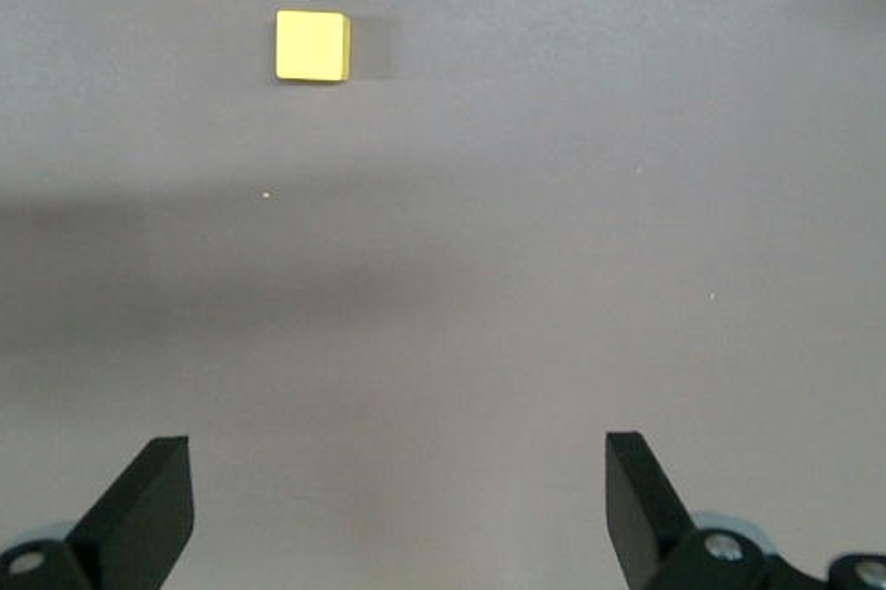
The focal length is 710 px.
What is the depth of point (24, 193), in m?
0.596
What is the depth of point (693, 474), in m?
0.629
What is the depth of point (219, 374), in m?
0.619
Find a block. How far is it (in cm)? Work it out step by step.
Position in the image: (310, 46)
Endpoints: (274, 46), (352, 46)
Apparent size = 352 - 274 = 78 px
Physical size ≈ 5.8 cm
Distance from the camera = focal length * physical size / apparent size = 710 * 5.8 / 78 = 52.8 cm
